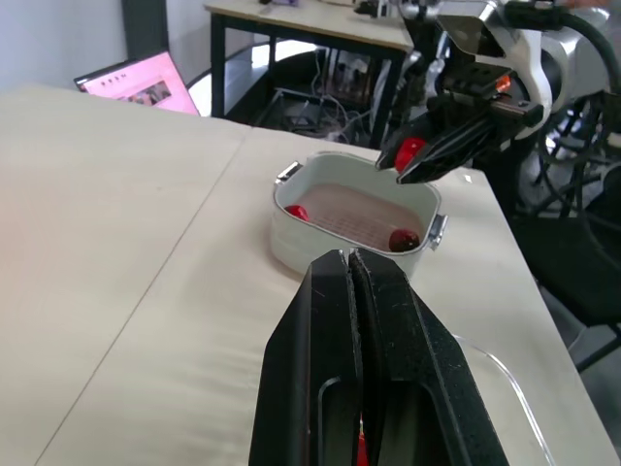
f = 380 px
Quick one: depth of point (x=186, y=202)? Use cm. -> 44.2cm
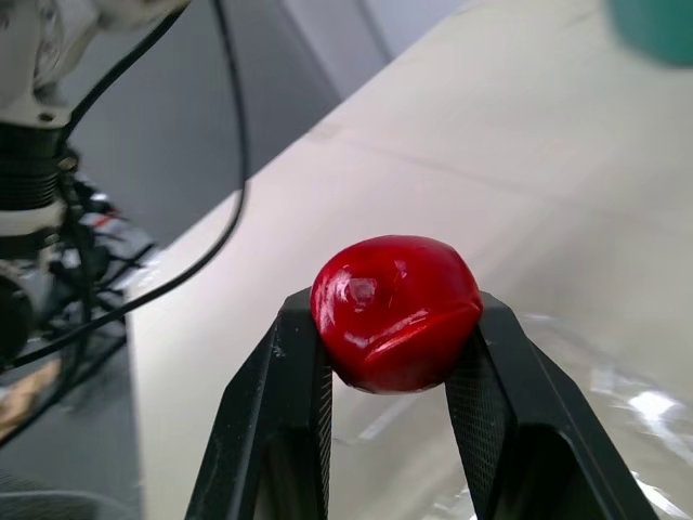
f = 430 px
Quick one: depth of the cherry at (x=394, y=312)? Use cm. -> 6.7cm
